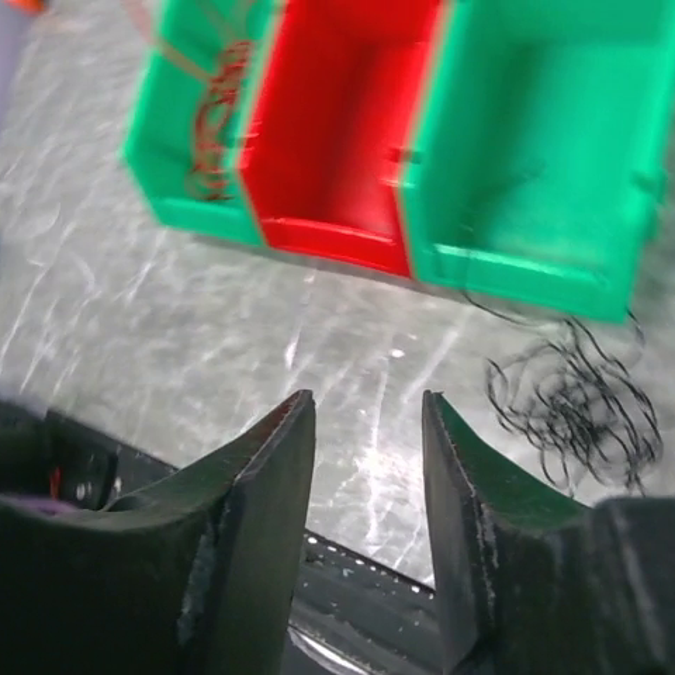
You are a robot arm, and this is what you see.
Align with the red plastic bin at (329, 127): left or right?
left
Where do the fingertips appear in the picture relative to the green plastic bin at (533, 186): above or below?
below
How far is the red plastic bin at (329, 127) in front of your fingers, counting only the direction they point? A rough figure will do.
29 cm
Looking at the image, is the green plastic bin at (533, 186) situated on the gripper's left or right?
right
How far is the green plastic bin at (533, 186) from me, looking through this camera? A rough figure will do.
33 cm
